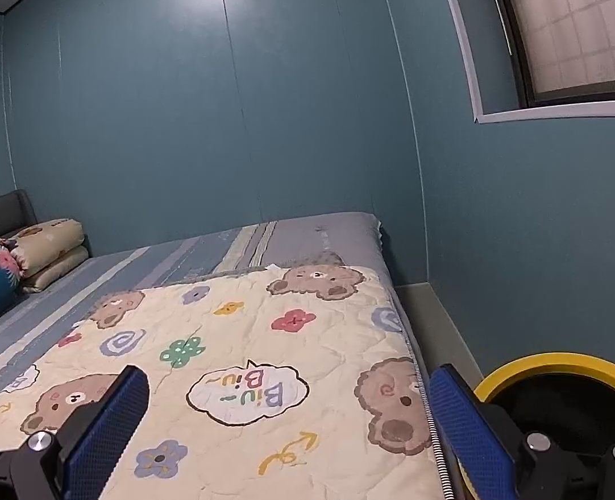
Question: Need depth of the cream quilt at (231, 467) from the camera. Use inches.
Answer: 14

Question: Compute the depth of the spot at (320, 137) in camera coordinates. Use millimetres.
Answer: 1743

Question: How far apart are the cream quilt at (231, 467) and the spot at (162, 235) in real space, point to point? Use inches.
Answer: 72

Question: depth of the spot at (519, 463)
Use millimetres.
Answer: 61

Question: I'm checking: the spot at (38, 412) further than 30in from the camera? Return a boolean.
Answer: false

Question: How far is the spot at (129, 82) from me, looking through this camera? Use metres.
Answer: 1.70

